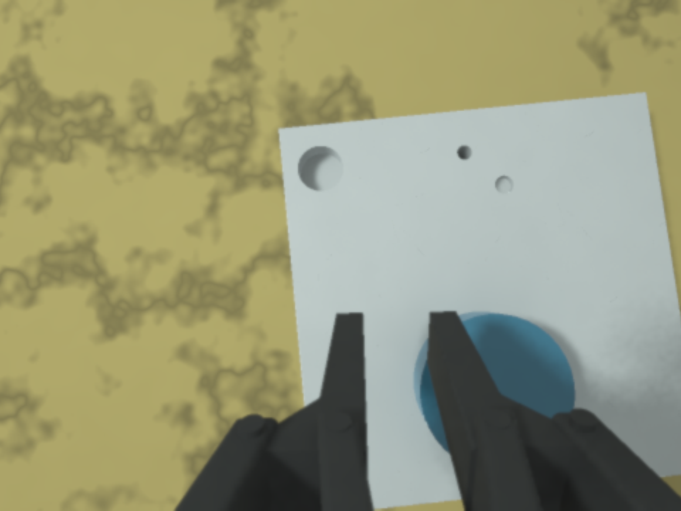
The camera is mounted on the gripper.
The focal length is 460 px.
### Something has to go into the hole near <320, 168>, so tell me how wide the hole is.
2 centimeters

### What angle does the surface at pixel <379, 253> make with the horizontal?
0°

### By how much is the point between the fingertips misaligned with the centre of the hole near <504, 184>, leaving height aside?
7 centimeters

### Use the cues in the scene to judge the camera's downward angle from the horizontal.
85°

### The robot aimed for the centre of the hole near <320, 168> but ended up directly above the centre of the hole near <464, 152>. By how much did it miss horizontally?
6 centimeters

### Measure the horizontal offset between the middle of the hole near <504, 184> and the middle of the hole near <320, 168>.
7 centimeters

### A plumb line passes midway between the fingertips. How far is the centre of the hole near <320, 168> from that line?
6 centimeters

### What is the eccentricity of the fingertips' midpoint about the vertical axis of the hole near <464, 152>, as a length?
7 centimeters

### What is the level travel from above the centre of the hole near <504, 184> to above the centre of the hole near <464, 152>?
2 centimeters

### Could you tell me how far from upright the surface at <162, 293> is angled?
90°

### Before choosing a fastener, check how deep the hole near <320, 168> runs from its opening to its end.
1 centimeter

